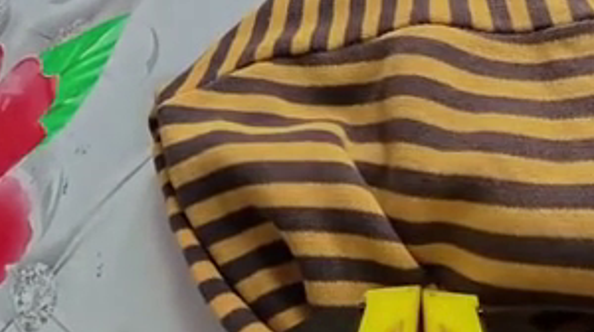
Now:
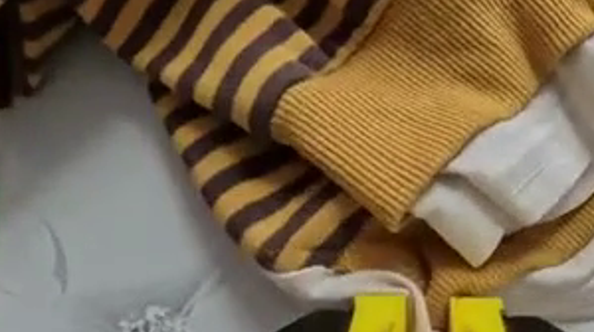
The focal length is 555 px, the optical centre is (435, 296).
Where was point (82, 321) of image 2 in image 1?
[153, 93]
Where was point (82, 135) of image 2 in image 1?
out of view
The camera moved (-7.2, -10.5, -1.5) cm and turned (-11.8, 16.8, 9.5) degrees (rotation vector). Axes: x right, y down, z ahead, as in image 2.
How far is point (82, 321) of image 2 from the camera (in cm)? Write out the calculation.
Same point in image 1: (153, 93)
Lens distortion: too large to triangulate
Depth: about 15.9 cm
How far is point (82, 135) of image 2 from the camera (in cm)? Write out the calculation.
Same point in image 1: out of view, so can't triangulate
Depth: about 15.7 cm
